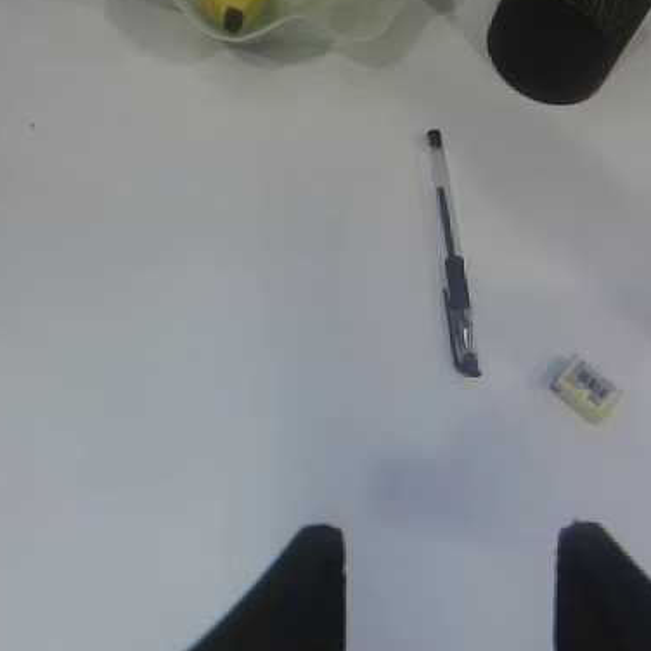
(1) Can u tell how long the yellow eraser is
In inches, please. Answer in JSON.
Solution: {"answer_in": 1.3}
